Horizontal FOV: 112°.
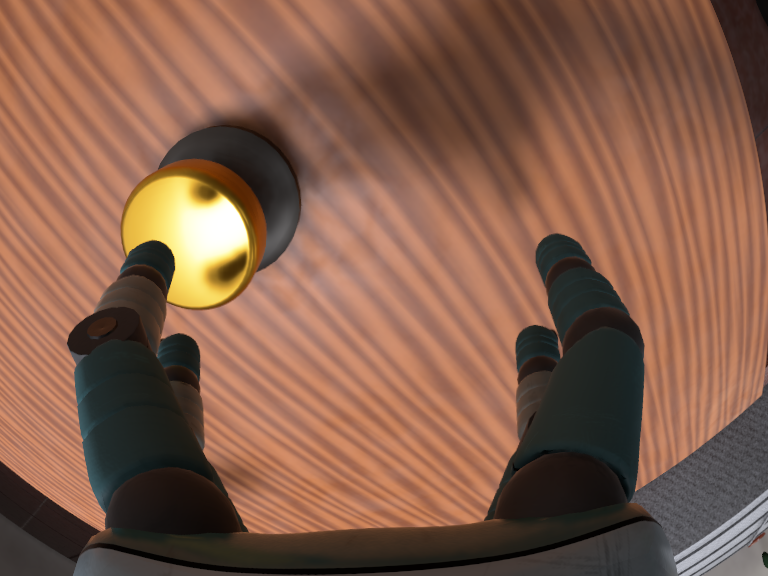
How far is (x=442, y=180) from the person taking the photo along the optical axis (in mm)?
208

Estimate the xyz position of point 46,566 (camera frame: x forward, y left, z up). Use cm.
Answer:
(225.0, 354.9, -292.9)

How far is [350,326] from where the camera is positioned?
25.2cm

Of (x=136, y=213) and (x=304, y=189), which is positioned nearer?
(x=136, y=213)

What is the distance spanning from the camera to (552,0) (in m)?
0.16

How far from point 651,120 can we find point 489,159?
0.12 meters

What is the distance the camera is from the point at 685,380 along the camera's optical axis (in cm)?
31.5

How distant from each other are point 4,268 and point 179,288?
21.9 cm

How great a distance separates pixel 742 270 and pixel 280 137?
393 millimetres

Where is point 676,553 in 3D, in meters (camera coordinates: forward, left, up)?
(0.771, -0.904, -0.821)

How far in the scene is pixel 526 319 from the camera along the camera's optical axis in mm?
258

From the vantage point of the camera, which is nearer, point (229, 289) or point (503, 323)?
point (229, 289)

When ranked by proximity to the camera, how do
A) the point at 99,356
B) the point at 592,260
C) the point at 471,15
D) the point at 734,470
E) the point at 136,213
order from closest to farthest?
the point at 99,356 < the point at 136,213 < the point at 471,15 < the point at 592,260 < the point at 734,470

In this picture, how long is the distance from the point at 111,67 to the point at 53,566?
16.533ft

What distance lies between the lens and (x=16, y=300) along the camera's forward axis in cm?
22.4

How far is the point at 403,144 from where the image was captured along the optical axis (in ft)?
0.65

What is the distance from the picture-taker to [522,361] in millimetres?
128

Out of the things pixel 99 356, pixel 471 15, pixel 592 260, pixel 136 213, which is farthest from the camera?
pixel 592 260

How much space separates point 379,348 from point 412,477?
16.4cm

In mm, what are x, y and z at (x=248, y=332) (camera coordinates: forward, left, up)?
(250, 90, -30)

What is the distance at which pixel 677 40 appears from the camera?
0.537 ft

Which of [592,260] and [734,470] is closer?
[592,260]

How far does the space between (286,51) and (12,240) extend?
248 mm
